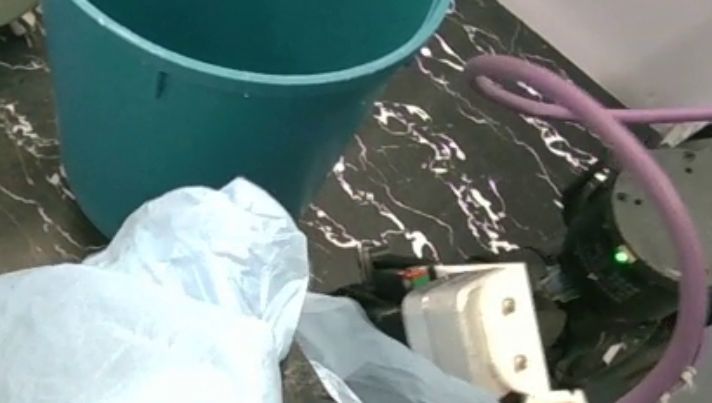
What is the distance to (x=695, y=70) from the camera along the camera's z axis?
843 mm

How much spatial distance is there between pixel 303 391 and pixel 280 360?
0.039 feet

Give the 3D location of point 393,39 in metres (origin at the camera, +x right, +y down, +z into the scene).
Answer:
(0.022, -0.100, 0.478)

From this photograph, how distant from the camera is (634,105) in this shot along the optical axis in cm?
90.2

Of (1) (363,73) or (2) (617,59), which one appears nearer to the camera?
(1) (363,73)

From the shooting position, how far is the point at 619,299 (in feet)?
1.00

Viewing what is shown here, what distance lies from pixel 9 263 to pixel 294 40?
10.96 inches

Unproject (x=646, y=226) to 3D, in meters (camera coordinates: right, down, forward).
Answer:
(0.108, 0.010, 0.293)

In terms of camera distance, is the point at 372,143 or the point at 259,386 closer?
the point at 259,386

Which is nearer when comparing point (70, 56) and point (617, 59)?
point (70, 56)

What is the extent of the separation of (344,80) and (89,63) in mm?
134

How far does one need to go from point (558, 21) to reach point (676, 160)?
0.61 meters

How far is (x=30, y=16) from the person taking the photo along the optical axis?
0.66 m

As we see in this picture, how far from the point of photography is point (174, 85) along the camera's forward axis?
14.46 inches

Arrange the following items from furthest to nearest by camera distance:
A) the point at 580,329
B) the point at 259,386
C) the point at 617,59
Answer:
1. the point at 617,59
2. the point at 580,329
3. the point at 259,386

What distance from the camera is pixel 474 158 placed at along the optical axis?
0.76m

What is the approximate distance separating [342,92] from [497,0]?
568 mm

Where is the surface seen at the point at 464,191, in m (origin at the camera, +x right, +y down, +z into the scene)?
(0.101, -0.008, 0.734)

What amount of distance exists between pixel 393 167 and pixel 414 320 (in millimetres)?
451

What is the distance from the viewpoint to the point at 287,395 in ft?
0.34

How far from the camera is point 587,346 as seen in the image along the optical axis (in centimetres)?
33.6

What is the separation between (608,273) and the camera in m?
0.30

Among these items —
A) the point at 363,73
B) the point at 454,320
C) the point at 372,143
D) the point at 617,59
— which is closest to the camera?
the point at 454,320
